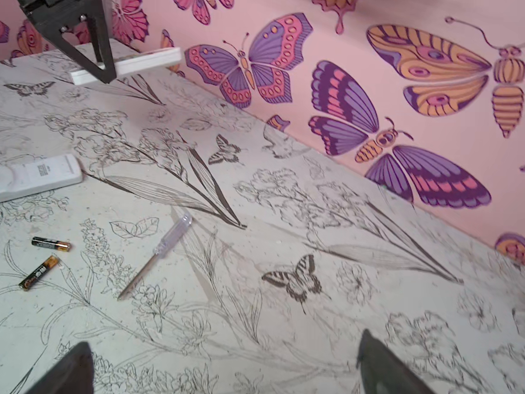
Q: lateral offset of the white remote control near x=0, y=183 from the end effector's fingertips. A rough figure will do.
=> 30 cm to the left
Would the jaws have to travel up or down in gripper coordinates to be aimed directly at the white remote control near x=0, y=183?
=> down
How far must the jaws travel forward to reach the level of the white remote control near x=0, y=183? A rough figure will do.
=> 30 cm
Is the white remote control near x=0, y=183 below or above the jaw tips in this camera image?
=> above
